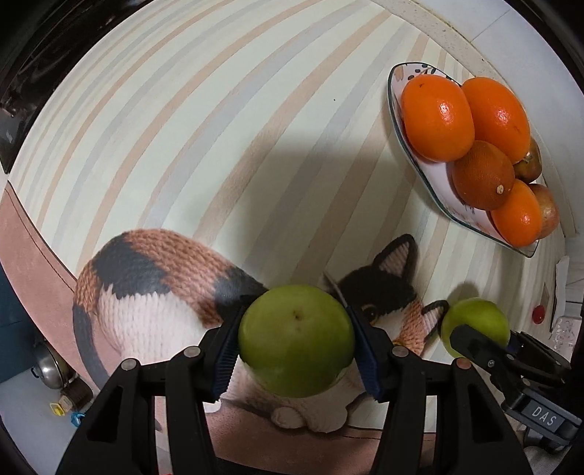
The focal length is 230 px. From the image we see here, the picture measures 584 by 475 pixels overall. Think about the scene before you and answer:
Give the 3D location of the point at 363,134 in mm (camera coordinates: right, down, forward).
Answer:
(52, -76, 147)

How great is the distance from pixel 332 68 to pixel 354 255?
0.510ft

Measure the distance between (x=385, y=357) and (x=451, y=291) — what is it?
12.6 cm

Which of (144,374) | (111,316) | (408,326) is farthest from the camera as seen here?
(408,326)

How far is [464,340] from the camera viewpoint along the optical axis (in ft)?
0.345

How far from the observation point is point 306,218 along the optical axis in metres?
0.136

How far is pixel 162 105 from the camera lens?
0.416ft

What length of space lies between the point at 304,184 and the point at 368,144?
0.060m

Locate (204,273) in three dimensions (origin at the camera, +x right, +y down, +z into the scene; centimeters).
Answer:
(-5.1, 2.1, 12.4)

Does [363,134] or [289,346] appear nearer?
[289,346]

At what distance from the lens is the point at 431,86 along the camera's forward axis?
93 mm

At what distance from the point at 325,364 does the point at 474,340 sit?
10.8 centimetres

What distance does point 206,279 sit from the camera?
0.124 metres

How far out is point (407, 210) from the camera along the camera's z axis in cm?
14.8

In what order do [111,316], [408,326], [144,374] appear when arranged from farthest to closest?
[408,326], [111,316], [144,374]

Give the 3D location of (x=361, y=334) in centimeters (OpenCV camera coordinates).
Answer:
(3.0, 4.2, 8.8)

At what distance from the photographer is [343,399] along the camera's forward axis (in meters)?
0.130

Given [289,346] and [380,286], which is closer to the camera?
[289,346]

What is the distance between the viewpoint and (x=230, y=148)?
132 millimetres

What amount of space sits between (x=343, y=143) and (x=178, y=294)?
5.73 inches

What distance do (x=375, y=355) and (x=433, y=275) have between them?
10.9cm

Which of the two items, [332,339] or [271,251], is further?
[271,251]

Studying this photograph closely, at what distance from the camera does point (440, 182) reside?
14.4cm
